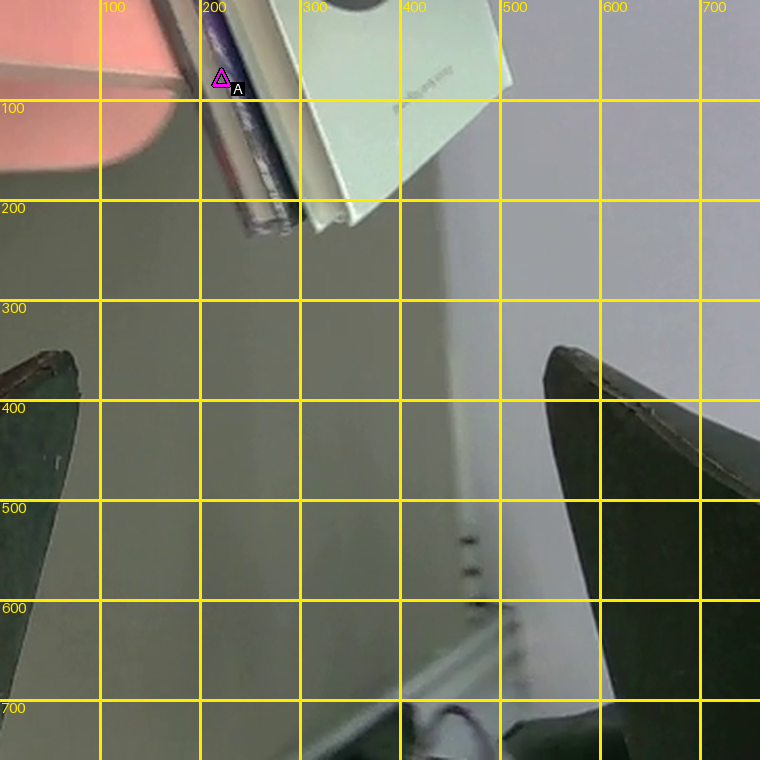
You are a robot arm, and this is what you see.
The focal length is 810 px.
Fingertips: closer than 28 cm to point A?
yes
